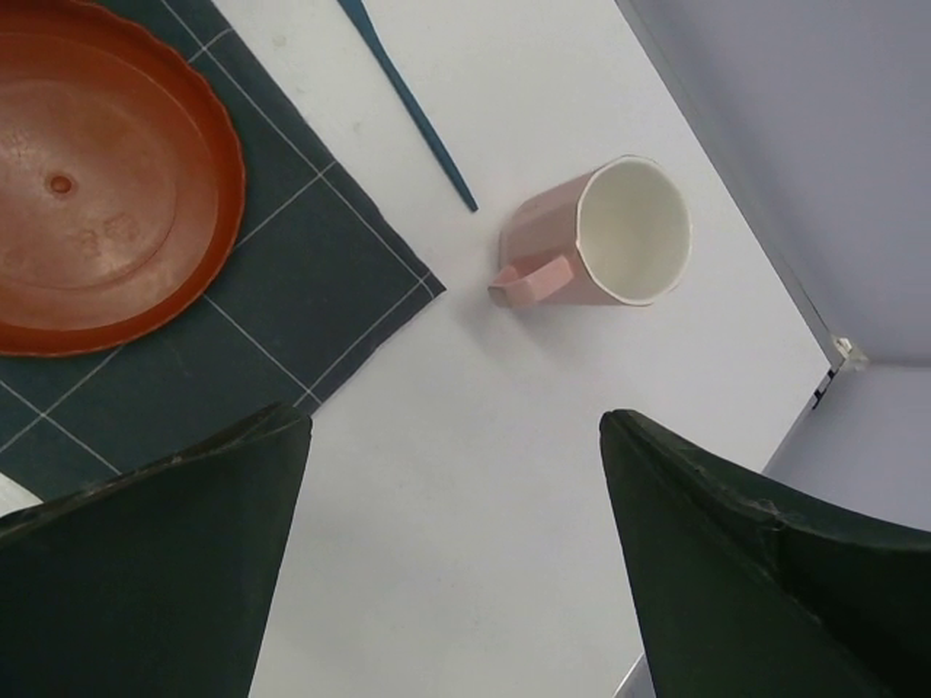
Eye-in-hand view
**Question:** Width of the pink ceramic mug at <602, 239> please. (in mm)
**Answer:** around 72 mm

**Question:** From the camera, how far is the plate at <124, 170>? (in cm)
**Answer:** around 29.8 cm

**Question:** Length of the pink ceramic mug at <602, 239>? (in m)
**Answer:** around 0.116 m

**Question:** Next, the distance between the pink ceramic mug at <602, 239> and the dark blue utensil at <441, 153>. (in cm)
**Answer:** around 12.3 cm

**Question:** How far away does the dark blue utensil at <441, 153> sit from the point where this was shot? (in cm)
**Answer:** around 38.4 cm

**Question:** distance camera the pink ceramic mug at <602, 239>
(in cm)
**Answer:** around 38.3 cm

